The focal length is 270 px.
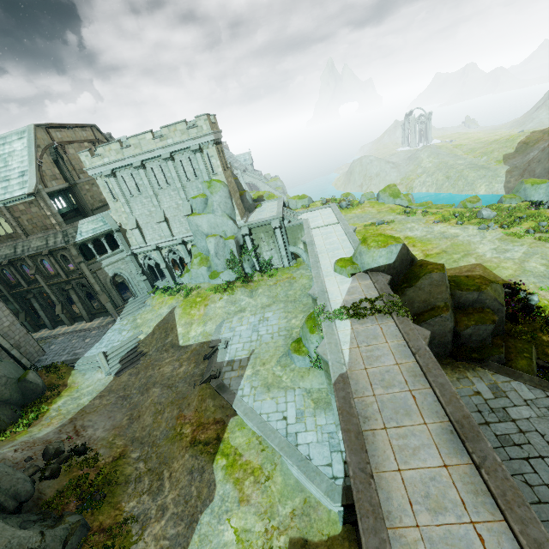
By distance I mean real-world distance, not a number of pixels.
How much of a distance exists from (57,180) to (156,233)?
11.4m

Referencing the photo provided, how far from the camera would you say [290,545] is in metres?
11.7

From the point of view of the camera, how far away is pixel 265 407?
55.1 feet

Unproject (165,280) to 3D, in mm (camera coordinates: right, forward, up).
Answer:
(-13564, 34312, -804)

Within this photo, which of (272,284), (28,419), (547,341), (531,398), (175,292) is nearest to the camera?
(531,398)

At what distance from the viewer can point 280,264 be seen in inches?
1270

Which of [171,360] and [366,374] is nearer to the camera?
[366,374]

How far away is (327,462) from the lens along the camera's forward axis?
13.3m

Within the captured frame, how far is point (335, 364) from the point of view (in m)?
11.9

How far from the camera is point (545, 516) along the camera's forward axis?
9.94 meters

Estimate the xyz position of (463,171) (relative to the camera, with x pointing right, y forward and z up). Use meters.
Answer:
(41.32, 59.97, 22.58)

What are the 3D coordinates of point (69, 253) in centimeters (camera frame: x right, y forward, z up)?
(-2156, 2892, 221)

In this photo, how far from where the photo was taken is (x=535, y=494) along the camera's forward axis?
414 inches

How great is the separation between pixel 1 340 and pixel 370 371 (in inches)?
1238

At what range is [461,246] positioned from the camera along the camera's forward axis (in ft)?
87.6

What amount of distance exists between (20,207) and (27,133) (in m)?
7.46

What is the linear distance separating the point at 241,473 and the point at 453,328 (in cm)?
1459

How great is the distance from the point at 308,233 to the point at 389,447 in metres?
19.8

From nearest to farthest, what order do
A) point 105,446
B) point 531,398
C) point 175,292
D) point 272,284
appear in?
point 531,398 → point 105,446 → point 272,284 → point 175,292

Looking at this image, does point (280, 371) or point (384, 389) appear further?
point (280, 371)

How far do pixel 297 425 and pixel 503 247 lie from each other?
79.5 ft

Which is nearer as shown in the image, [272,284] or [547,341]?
[547,341]

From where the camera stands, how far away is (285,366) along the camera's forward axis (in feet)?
62.0
